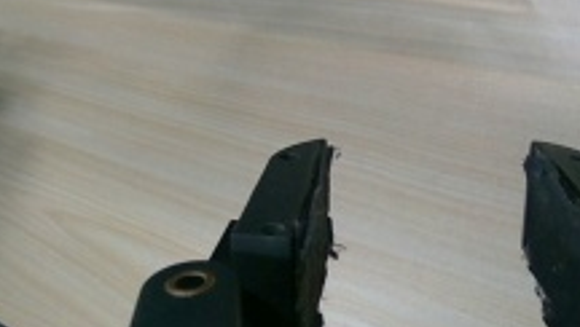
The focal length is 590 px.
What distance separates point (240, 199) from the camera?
0.28 metres

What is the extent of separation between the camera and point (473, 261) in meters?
0.21

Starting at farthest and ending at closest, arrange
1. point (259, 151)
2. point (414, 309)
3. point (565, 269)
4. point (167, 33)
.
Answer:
point (167, 33)
point (259, 151)
point (414, 309)
point (565, 269)

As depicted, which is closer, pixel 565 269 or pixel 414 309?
pixel 565 269

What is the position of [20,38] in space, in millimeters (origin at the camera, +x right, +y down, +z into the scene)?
(-172, -81, 404)

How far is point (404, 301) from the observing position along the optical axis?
22.1cm

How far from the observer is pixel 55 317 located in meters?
0.33

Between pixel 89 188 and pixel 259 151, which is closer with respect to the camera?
pixel 259 151

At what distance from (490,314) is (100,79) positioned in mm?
253

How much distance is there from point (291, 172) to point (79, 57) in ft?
1.01

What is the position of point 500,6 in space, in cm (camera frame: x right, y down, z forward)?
(8.3, -6.2, 21.8)

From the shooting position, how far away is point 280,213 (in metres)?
0.08

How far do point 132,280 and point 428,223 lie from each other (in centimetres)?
15.9

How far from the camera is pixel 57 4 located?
38.8 centimetres

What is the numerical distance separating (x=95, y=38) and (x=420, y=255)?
0.24 m

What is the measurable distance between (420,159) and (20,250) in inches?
9.83

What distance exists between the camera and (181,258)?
290mm

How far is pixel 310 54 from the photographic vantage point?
268 mm

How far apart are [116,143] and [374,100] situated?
15.6cm

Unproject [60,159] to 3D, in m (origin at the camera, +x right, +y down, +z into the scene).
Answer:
(-0.129, -0.003, 0.357)

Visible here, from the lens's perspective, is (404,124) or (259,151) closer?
(404,124)

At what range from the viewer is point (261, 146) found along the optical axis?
0.901ft

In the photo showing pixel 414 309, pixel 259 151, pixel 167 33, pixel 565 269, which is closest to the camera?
pixel 565 269
